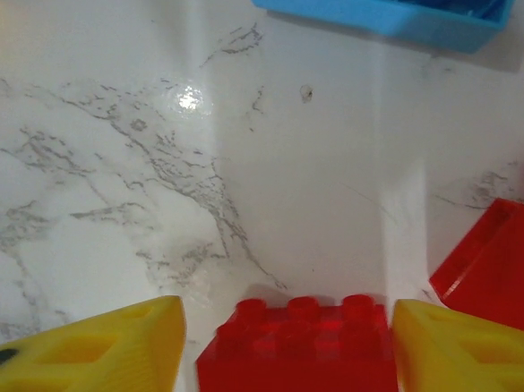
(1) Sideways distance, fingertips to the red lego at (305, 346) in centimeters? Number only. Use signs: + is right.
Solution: +0.4
